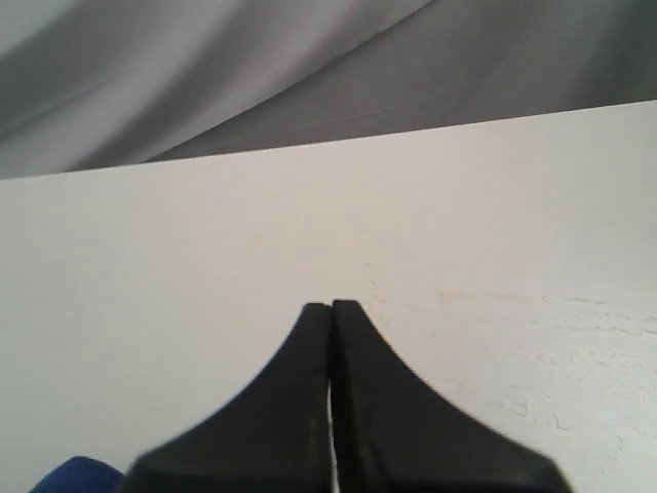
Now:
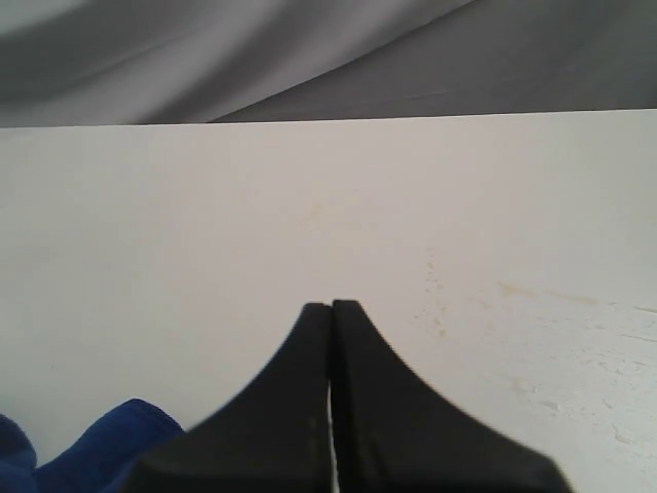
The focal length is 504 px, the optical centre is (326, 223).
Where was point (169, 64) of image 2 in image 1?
[99, 107]
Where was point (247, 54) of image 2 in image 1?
[179, 92]
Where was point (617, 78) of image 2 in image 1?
[534, 86]
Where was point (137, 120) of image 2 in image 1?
[69, 168]
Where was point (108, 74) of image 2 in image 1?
[34, 123]
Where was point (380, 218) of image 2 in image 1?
[320, 240]
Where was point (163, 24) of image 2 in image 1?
[88, 68]
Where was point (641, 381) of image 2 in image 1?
[575, 368]
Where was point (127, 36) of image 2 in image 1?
[52, 83]
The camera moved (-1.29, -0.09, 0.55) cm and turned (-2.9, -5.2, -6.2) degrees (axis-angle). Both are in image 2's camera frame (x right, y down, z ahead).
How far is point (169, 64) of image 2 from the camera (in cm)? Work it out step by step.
In image 1: (99, 107)
Lens distortion: small
Without the rotation = (99, 107) rotated by (2.9, 5.2, 6.2) degrees = (164, 63)
Parallax in x = 164 - 169 = -5 px, too small to triangulate
Depth by eye ≈ 112.9 cm
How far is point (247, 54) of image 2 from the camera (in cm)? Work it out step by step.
In image 1: (179, 92)
Lens distortion: small
Without the rotation = (179, 92) rotated by (2.9, 5.2, 6.2) degrees = (242, 55)
Parallax in x = 242 - 247 = -5 px, too small to triangulate
Depth by eye ≈ 110.5 cm
